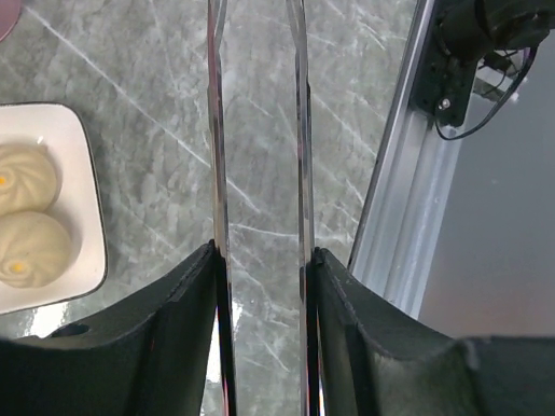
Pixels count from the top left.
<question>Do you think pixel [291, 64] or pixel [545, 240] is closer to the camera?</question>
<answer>pixel [291, 64]</answer>
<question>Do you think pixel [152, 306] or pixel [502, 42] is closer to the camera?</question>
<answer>pixel [152, 306]</answer>
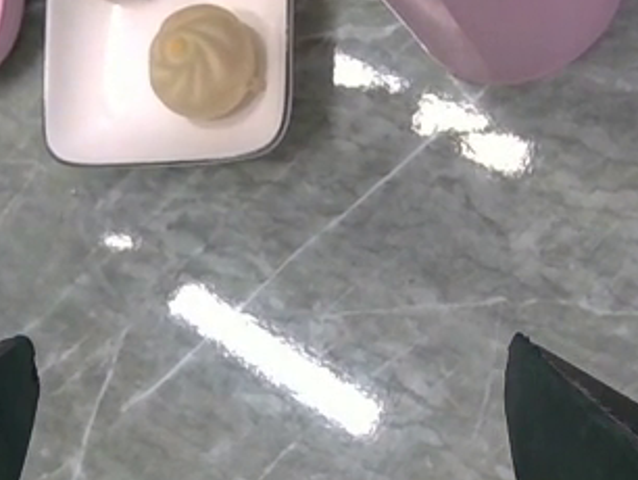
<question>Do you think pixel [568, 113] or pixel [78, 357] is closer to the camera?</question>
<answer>pixel [568, 113]</answer>
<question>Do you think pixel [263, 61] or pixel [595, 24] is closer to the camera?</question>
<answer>pixel [595, 24]</answer>
